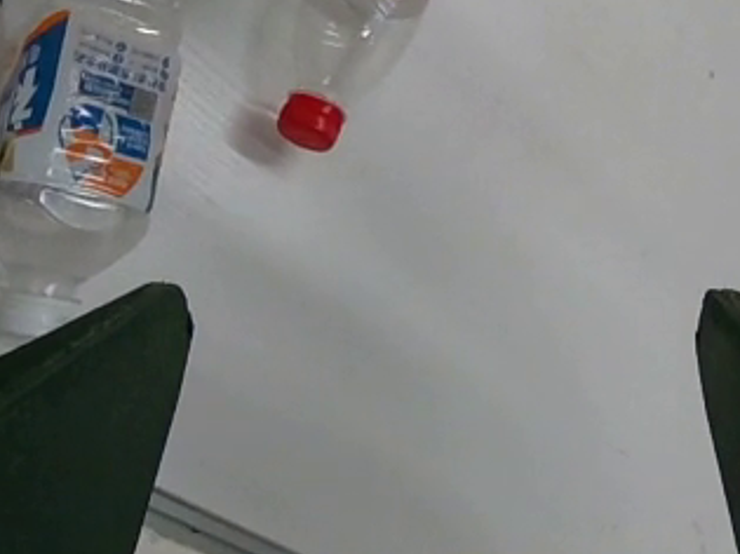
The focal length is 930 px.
Please tell me the depth of the spot at (85, 531) as seen from the camera. Report lengths in centimeters. Answer in a sentence.
=> I'd say 12.0 cm.
I want to know how far the spot at (102, 480) is from the camera. Report lengths in centimeters. Tell me briefly.
=> Roughly 12.4 cm.
I want to know how far the spot at (518, 254) is from the camera. Report lengths in centimeters. Tell me briefly.
=> Maybe 60.8 cm.
